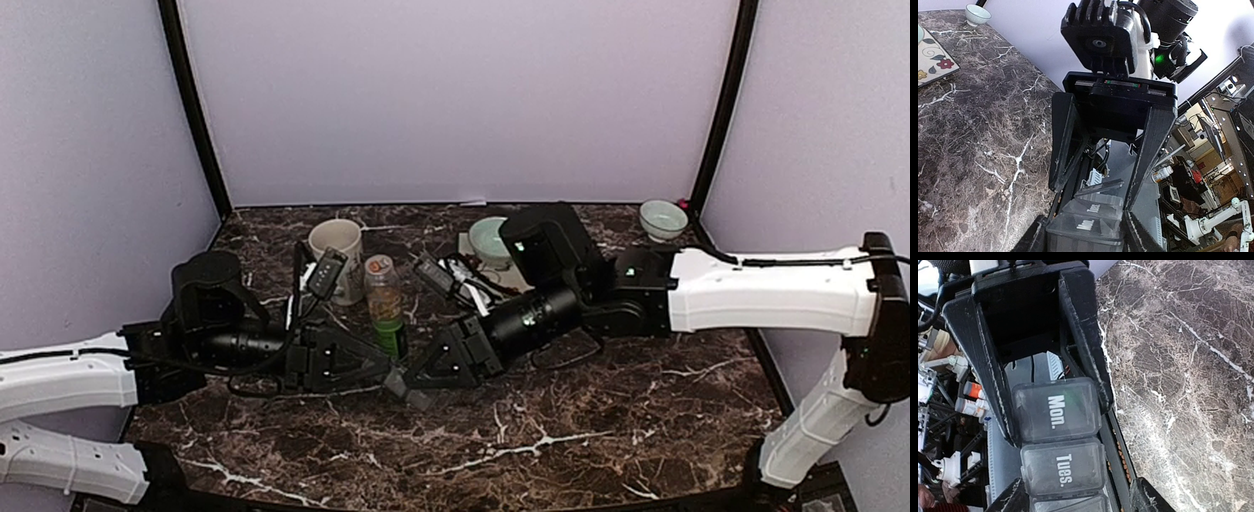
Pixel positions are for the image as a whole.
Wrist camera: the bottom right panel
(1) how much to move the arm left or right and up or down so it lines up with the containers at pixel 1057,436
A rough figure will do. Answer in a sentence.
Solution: Shift 10 millimeters to the left and 25 millimeters up.
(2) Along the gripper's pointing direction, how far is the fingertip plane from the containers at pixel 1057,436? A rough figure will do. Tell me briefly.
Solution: Approx. 11 millimeters.
